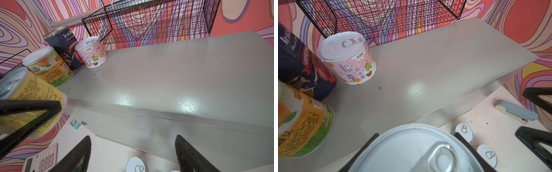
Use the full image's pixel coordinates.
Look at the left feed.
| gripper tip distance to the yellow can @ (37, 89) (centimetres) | 13.3 |
